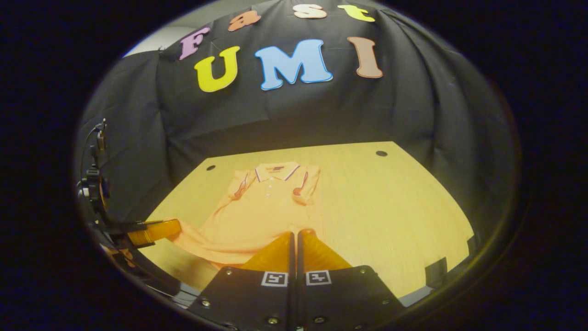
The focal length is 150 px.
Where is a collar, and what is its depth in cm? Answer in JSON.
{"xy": [278, 170], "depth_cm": 54.6}
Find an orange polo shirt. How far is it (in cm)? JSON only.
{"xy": [266, 208], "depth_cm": 38.4}
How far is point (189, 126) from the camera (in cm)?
73.5
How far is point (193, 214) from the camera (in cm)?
37.8
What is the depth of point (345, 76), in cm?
53.0
